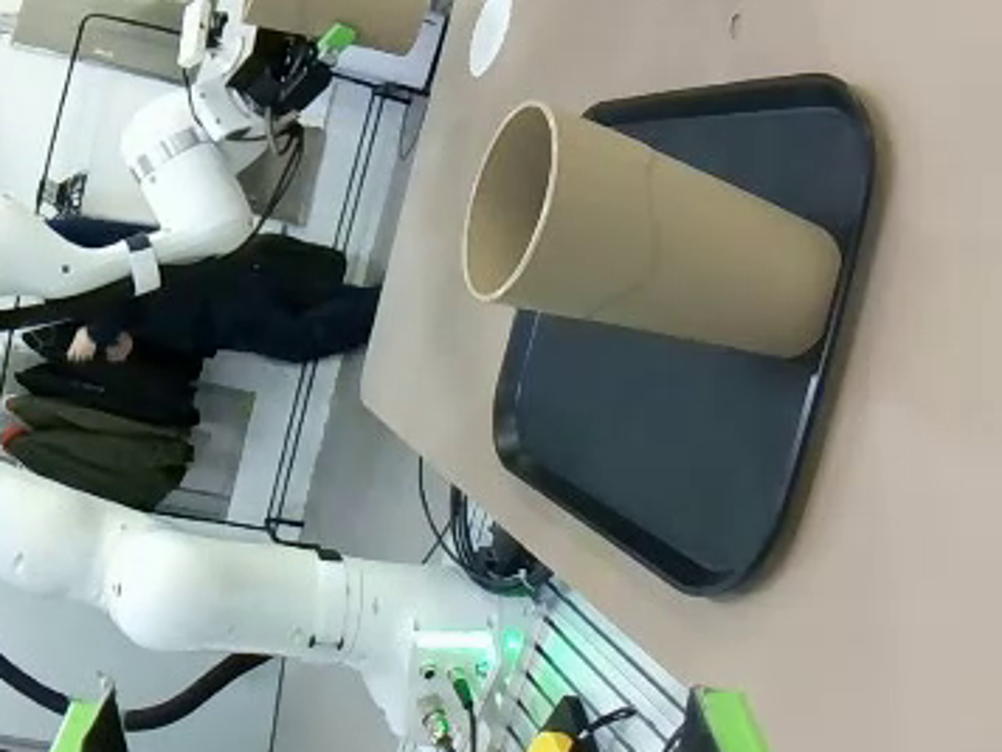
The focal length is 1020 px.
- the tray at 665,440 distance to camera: 55 cm
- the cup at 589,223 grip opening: 7 cm
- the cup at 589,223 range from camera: 38 cm
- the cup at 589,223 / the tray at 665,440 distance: 21 cm
